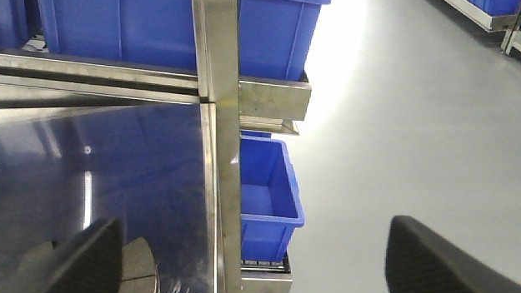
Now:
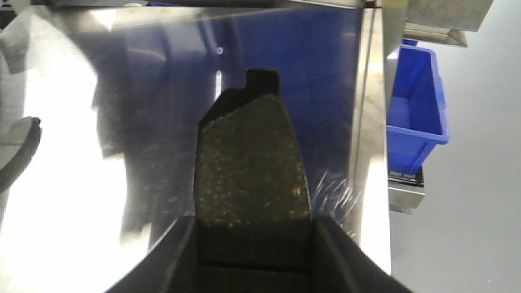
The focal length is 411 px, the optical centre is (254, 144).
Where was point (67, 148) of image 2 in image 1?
out of view
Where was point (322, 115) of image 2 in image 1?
[156, 207]
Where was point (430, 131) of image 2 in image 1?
[288, 215]
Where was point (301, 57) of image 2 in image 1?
[137, 152]
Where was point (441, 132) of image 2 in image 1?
[297, 216]
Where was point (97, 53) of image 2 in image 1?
out of view
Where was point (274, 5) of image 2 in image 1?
[112, 103]
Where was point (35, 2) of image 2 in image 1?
out of view
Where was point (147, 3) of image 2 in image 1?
out of view
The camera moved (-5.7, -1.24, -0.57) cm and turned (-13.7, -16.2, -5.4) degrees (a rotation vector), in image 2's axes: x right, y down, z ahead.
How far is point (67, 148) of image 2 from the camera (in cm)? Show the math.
Match in image 1: out of view, so can't triangulate
Estimated depth ≈ 48.3 cm
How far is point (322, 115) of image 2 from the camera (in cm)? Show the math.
Match in image 1: (156, 207)
Lens distortion: small
With the camera's turn undone = (156, 207) rotated by (13.7, 16.2, 5.4) degrees = (274, 104)
Parallax in x = 274 − 322 = -48 px
Pixels from centre = 274 − 254 = 20 px
Depth = (focal length × move right − pixels from centre × move ahead) / parallax = (411 × (-5.7) − 20 × (-0.57)) / (-48) = (-2342.7 − (-11.4)) / (-48) = -2331.3 / (-48) = 48.6 cm
